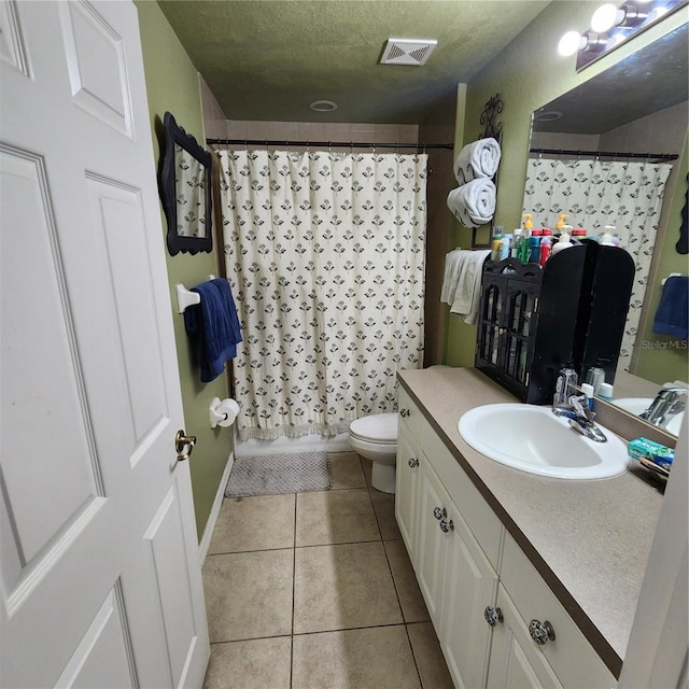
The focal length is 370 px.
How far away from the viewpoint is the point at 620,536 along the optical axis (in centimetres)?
73

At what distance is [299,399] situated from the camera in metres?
2.54

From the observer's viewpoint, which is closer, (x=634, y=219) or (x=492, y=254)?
(x=634, y=219)

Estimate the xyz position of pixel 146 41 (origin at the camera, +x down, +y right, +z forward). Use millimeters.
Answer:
(-1082, -705, 1312)

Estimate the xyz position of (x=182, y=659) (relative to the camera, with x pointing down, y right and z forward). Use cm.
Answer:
(90, -46, 105)

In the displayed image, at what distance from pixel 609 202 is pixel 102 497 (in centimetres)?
157

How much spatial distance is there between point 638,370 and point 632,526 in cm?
55

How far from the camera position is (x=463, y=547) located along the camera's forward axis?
105 cm

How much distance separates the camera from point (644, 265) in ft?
3.51

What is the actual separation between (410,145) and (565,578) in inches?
87.4

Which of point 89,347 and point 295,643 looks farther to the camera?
point 295,643

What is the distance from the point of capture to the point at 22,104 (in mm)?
485

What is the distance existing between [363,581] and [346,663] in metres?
0.35

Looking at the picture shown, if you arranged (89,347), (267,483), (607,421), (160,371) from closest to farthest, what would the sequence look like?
(89,347), (160,371), (607,421), (267,483)

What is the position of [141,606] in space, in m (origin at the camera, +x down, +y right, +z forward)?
(0.58, -0.45, 0.81)

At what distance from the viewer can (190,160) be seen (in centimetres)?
163

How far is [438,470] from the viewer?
48.8 inches

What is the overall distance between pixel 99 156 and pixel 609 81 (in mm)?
1448

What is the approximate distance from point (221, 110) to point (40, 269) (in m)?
2.38

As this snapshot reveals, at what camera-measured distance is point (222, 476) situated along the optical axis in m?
2.26

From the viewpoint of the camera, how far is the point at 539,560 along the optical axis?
68 cm

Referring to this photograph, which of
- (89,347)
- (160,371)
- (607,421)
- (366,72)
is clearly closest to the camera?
(89,347)

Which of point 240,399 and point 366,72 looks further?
point 240,399
